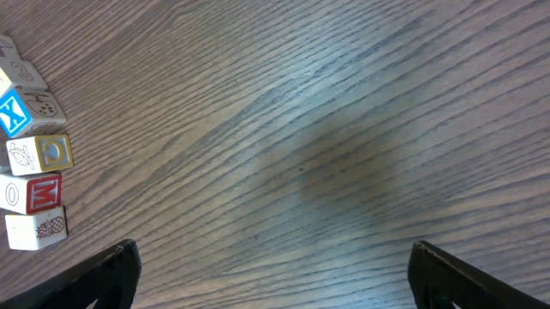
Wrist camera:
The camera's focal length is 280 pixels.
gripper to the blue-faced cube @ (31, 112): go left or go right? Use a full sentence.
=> The blue-faced cube @ (31, 112) lies to the gripper's left.
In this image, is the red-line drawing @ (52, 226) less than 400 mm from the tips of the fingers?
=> Yes.
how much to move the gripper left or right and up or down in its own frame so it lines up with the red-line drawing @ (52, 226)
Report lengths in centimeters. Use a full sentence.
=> Aligning the claw with the red-line drawing @ (52, 226) in the gripper's own frame takes 20 cm to the left and 9 cm down.
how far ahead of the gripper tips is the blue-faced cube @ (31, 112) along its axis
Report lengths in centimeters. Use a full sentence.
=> The axial distance from the jaws to the blue-faced cube @ (31, 112) is 14 cm.
